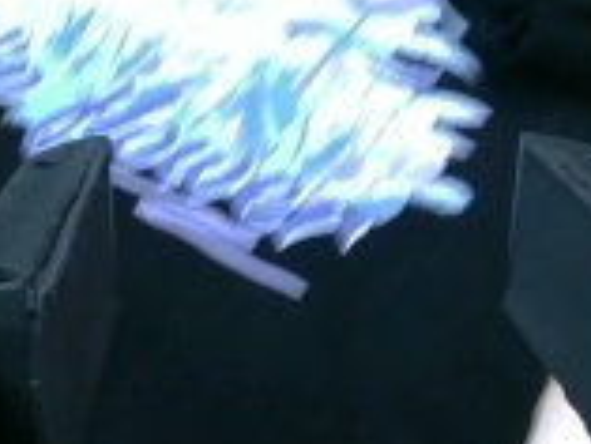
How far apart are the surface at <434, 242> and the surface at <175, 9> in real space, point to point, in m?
about 0.134 metres
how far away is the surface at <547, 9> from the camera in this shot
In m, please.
about 0.276 metres
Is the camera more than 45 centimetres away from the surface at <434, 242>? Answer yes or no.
no
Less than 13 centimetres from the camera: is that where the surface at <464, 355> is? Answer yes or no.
no
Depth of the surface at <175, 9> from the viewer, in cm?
about 29.6 centimetres
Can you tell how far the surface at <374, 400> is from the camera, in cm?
about 20.4 centimetres
